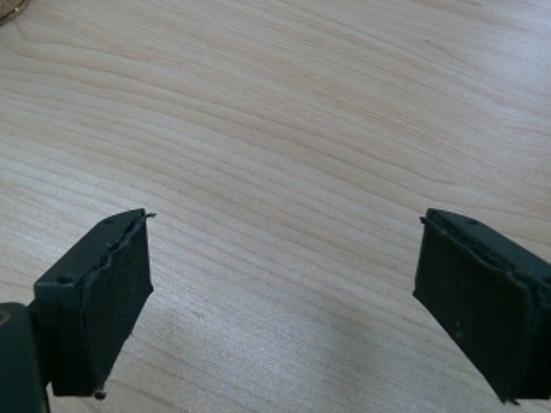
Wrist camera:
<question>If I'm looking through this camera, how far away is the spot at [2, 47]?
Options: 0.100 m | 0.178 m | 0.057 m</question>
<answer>0.178 m</answer>
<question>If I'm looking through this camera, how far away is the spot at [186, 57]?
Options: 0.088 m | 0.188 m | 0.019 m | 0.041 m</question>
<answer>0.188 m</answer>
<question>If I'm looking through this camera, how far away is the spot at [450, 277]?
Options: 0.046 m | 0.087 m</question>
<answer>0.087 m</answer>
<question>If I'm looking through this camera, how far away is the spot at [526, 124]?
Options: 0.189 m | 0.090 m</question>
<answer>0.189 m</answer>
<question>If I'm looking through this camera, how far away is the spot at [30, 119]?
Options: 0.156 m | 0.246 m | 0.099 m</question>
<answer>0.156 m</answer>
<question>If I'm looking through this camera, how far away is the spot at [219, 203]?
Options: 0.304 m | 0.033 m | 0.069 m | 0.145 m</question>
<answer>0.145 m</answer>
